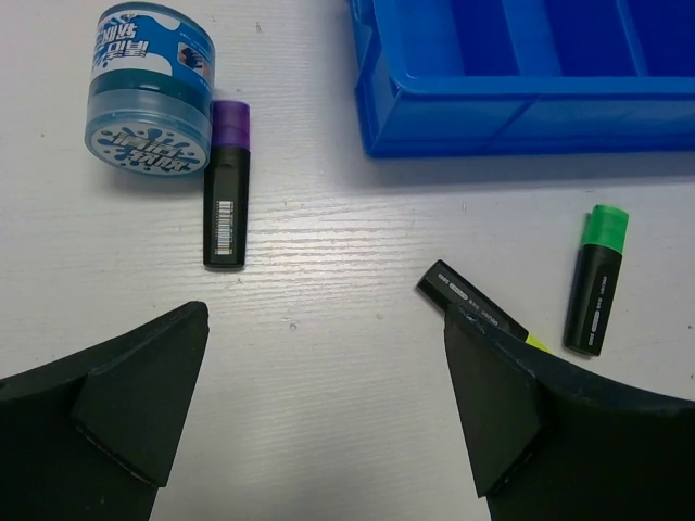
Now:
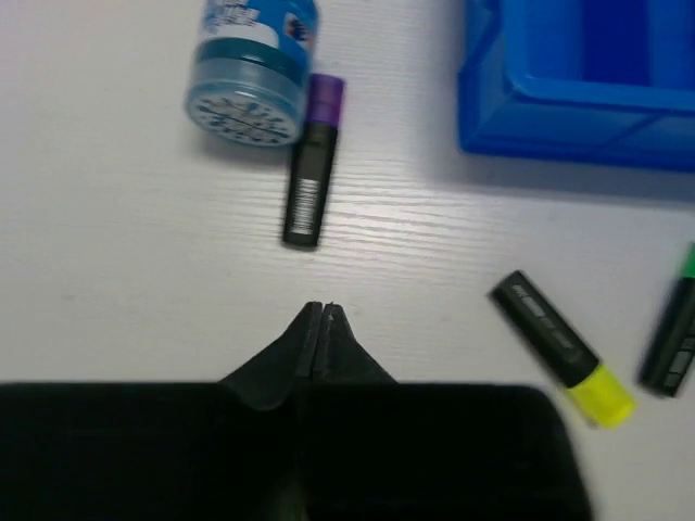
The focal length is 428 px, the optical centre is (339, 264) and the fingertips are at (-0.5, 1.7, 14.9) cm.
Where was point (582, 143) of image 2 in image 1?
[476, 137]
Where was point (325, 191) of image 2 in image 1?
[243, 211]
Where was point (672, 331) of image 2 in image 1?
[584, 295]
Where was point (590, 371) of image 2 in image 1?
[520, 343]
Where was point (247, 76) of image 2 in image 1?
[145, 103]
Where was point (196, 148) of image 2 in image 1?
[106, 185]
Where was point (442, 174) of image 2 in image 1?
[355, 181]
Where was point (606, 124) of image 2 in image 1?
[491, 116]
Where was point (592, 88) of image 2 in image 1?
[469, 81]
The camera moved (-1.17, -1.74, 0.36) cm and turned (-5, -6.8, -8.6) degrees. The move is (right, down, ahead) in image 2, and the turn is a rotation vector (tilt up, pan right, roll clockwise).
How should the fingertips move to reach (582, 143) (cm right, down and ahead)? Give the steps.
Match in image 1: (476, 137)
Lens distortion: small
Without the rotation = (476, 137) rotated by (5, 6.8, 8.6) degrees = (562, 116)
Disparity in y = 116 - 143 = -27 px
Pixels from centre = 116 - 264 = -148 px
Depth = (focal length * move down - pixels from centre * move ahead) / disparity = (428 * (-1.74) - (-148) * 0.36) / (-27) = (-744.72 - (-53.28)) / (-27) = -691.44 / (-27) = 25.6 cm
Right of the camera: about 14.8 cm
Down from the camera: about -7.3 cm
Offset = (right, down, depth) - fingertips = (14.8, -7.3, 25.6) - (-0.5, 1.7, 14.9) = (15.3, -9.0, 10.7) cm
Between the fingers? no
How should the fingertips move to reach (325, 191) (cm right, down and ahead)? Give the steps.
Match in image 1: (243, 211)
Lens distortion: small
Without the rotation = (243, 211) rotated by (5, 6.8, 8.6) degrees = (306, 164)
Disparity in y = 164 - 191 = -27 px
Pixels from centre = 164 - 264 = -100 px
Depth = (focal length * move down - pixels from centre * move ahead) / disparity = (428 * (-1.74) - (-100) * 0.36) / (-27) = (-744.72 - (-36)) / (-27) = -708.72 / (-27) = 26.2 cm
Right of the camera = (x - centre x) * depth / focal length = (325 - 339) * 26.2 / 428 = -0.9 cm
Down from the camera = (y - centre y) * depth / focal length = (191 - 264) * 26.2 / 428 = -4.5 cm
Offset = (right, down, depth) - fingertips = (-0.9, -4.5, 26.2) - (-0.5, 1.7, 14.9) = (-0.4, -6.2, 11.3) cm
Between the fingers? no
